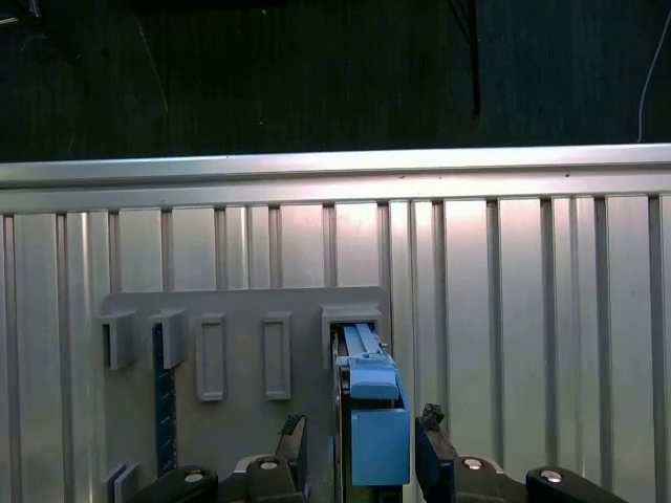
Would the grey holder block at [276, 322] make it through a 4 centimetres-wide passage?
yes
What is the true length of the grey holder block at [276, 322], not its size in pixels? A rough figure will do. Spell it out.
six centimetres
